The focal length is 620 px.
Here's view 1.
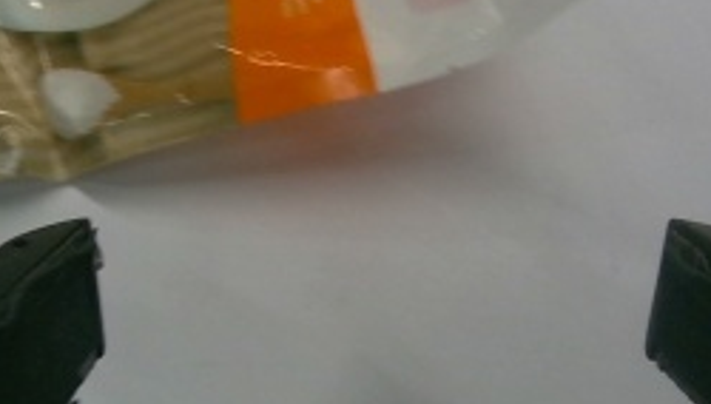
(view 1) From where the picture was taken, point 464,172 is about 7.5 in away.
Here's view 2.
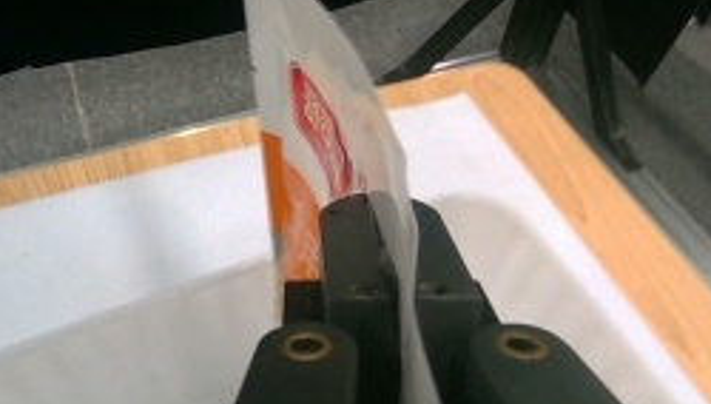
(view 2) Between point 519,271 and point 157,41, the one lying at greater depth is point 157,41.
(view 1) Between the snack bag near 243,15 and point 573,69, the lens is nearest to the snack bag near 243,15.
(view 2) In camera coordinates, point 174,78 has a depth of 49.5 in.
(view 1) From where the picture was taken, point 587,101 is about 8.2 in away.
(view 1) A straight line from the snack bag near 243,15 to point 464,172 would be 3.1 in long.
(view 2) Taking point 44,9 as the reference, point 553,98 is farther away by 14.0 in.
